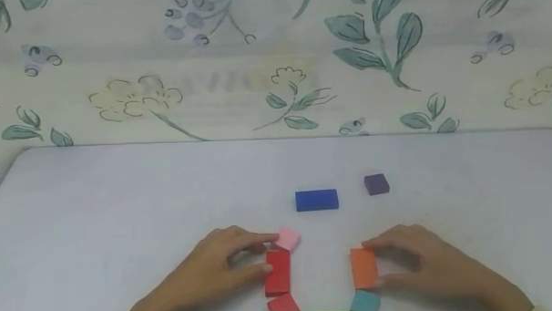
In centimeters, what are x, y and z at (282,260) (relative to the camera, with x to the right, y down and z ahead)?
(0.9, 14.9, 56.2)

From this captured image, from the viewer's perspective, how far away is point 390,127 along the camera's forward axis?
718 mm

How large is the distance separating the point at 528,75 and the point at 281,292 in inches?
19.34

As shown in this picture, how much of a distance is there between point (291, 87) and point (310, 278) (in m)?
0.300

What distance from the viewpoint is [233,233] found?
21.88 inches

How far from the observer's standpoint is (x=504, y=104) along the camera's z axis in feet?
2.191

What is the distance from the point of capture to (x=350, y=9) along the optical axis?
548 mm

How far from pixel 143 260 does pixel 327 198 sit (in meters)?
0.259

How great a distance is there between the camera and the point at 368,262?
54.8cm

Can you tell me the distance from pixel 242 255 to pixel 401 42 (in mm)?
384

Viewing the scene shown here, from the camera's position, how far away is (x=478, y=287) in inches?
18.69

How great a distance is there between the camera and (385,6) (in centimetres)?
55.4

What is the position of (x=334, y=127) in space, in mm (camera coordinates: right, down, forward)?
(97, -50, 717)

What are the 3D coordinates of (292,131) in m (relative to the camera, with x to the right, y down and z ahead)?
(0.029, -0.044, 0.727)

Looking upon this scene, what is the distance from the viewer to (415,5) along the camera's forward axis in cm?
55.6

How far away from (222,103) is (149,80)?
4.32 inches

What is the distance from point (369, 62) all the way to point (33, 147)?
550 mm

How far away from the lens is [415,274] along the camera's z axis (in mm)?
508
